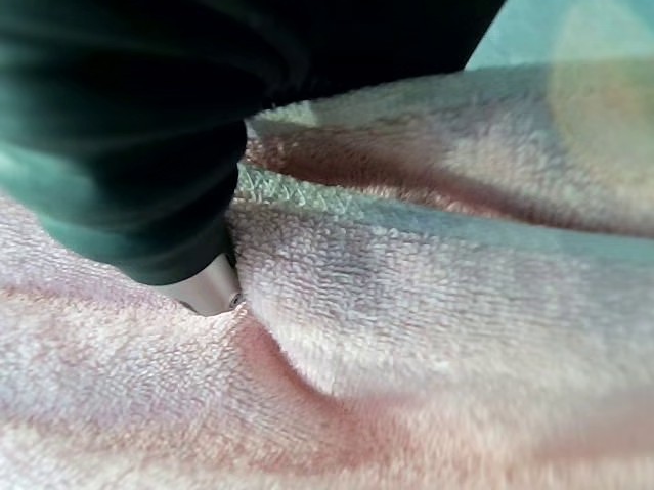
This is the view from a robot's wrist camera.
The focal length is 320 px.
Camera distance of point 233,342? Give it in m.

0.086 m

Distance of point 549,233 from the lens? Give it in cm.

9.5 cm

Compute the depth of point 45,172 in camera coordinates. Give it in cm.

4.4 cm

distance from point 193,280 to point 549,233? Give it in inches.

3.8 in

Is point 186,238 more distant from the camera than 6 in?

no

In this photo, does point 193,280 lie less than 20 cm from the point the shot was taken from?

yes

